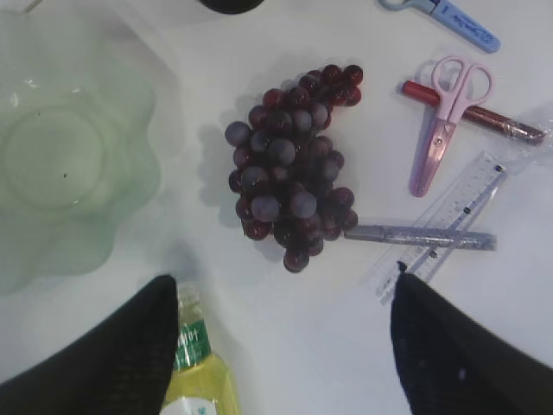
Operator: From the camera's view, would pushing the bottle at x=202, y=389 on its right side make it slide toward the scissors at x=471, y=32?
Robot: no
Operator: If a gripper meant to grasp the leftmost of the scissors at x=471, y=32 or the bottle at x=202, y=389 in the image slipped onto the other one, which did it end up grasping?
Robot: the scissors
